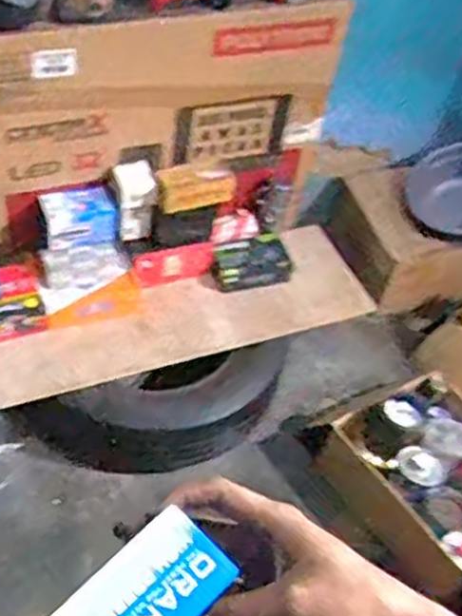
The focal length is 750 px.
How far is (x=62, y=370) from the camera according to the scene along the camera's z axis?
5.228 ft

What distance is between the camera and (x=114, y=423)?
1629 mm

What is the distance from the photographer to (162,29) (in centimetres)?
146.3

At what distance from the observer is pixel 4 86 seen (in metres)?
1.403

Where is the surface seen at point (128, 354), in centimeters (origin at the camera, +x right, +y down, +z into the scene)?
(-22.7, 10.2, 165.2)

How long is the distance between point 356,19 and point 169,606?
5.136 feet

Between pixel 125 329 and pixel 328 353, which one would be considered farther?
pixel 328 353

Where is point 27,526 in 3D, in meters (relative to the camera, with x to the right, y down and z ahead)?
(-0.443, 0.473, 1.559)

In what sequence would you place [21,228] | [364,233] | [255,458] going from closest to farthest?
[21,228] < [255,458] < [364,233]

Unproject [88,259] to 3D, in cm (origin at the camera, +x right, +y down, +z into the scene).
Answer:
(-30.6, -10.4, 161.5)

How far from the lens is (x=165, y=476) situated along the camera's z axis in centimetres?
167.7

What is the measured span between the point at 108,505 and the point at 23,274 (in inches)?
21.41

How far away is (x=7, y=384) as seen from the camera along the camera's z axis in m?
1.590

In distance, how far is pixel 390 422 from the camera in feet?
5.372

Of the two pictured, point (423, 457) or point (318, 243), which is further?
point (318, 243)

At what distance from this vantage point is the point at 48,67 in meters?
1.398

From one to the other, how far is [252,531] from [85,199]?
4.174 feet

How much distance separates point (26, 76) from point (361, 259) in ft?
3.279

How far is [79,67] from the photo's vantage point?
1427 millimetres

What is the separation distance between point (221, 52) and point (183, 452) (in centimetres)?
83.4

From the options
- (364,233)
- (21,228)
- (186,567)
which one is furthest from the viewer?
(364,233)

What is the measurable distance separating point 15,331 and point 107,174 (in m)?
0.381

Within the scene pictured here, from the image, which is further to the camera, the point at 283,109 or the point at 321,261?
the point at 321,261
